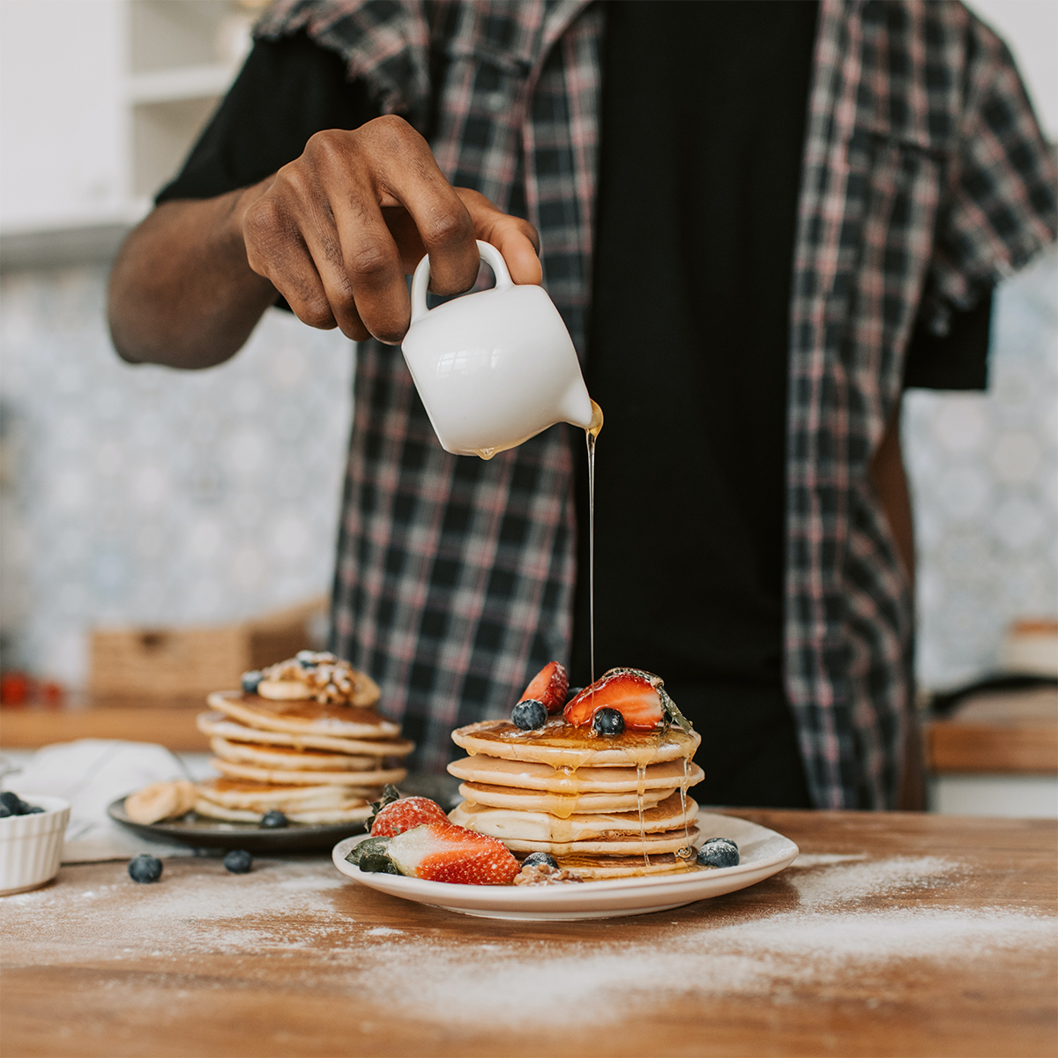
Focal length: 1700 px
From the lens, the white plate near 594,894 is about 73.1 cm away.
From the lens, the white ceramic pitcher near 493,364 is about 78.8 cm away.
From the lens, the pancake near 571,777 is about 80.0 cm away.
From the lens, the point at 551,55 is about 113.0 cm away.
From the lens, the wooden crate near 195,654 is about 178.8 cm away.
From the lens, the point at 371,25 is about 107.1 cm away.
